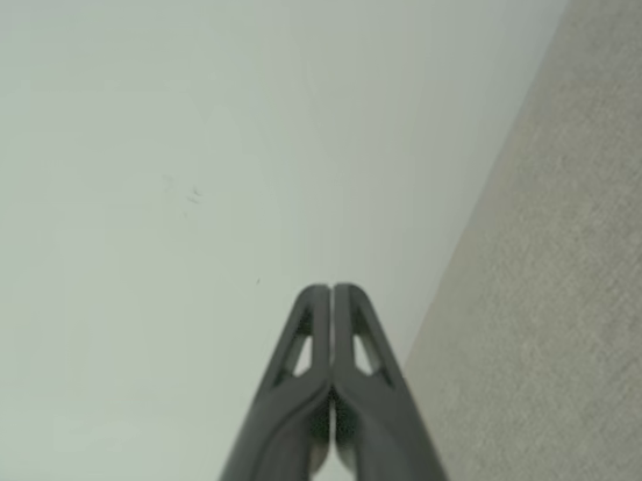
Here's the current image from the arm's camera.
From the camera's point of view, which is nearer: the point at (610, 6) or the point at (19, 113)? The nearer one is the point at (610, 6).
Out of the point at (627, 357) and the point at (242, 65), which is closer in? Pretty sure it's the point at (627, 357).
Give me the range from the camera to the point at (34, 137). Approximately 609 mm.
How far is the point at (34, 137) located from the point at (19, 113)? That's roughly 28 mm.
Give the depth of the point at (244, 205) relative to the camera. Estimated at 640 mm.
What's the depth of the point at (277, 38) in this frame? It's roughly 560 mm from the lens.
